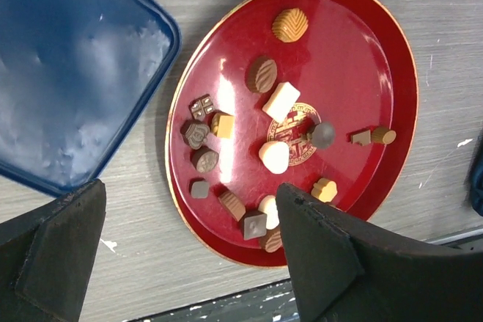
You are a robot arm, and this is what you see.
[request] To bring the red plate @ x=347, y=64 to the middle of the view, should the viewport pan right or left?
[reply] right
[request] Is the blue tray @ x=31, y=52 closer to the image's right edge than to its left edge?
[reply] no
